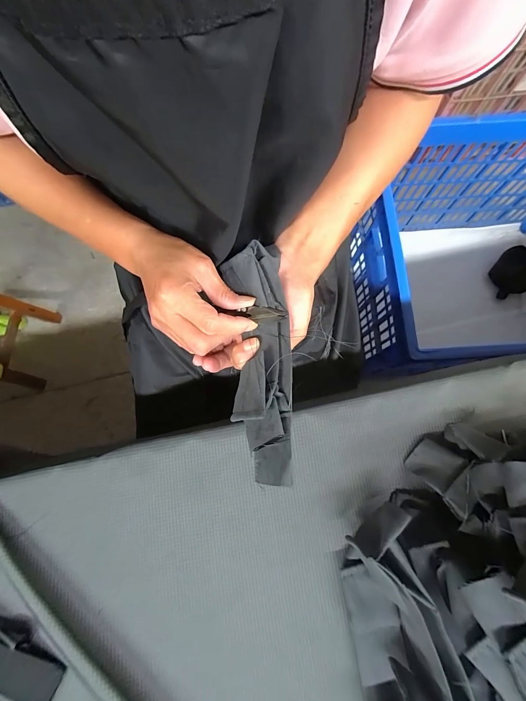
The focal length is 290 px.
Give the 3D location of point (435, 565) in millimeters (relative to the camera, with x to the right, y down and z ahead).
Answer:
(148, 186, 252)

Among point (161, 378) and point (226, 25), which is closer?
point (226, 25)

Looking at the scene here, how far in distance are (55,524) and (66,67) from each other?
1.203 ft

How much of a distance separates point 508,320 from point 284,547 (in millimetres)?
1378

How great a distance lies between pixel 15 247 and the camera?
4.026 feet

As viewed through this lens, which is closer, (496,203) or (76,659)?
(76,659)

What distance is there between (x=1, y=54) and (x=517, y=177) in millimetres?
1427

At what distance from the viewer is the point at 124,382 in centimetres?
120.6

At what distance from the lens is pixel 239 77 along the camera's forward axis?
115 mm

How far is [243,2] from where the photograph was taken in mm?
93

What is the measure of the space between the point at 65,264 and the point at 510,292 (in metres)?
1.800

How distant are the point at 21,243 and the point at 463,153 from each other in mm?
1704

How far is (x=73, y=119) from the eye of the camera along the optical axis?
16.1 cm

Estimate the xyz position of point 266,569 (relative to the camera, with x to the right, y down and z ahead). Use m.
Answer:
(0.004, 0.216, 0.288)

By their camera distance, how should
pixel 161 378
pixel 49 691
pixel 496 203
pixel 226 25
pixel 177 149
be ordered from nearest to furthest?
pixel 226 25
pixel 177 149
pixel 49 691
pixel 161 378
pixel 496 203

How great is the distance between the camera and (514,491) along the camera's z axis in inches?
8.99

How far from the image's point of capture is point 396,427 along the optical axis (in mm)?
311

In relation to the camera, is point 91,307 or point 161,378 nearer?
point 161,378

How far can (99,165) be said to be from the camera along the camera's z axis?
0.192 meters

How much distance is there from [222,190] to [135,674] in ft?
1.355

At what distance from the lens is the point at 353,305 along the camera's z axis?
1.473 ft

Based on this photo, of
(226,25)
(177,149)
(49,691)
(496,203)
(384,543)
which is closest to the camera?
(226,25)

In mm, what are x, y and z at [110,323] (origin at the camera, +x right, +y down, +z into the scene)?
(-634, -114, 1217)
